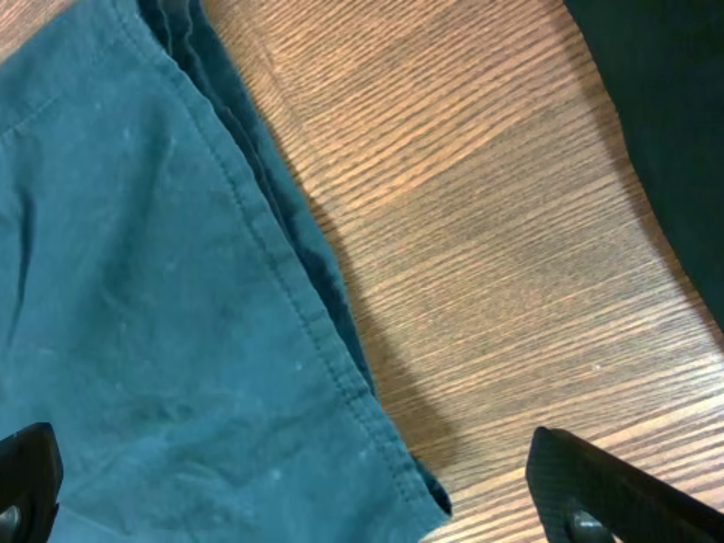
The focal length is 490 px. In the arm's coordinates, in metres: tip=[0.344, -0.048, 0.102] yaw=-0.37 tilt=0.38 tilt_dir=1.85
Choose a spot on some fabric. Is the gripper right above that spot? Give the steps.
Fabric: pixel (86, 281)
Where the gripper would land: (368, 319)
Offset right in the image ≈ -0.133 m
Offset up in the image ≈ 0.011 m
Image right, in the arm's axes = (cos(yaw), sin(yaw)) = (cos(-0.37), sin(-0.37)) = (0.932, -0.362)
Image up, in the arm's axes = (-sin(yaw), cos(yaw)) = (0.362, 0.932)
Move = offset right × image right + offset up × image up = -0.133 × (0.932, -0.362) + 0.011 × (0.362, 0.932) = (-0.120, 0.058) m
Goal = tip + move = (0.344, -0.048) + (-0.120, 0.058) = (0.224, 0.010) m
Distance to move = √((-0.120)² + 0.058²) = 0.133 m
Lined up (within 0.02 m)? 0.133 ≥ 0.02, so no
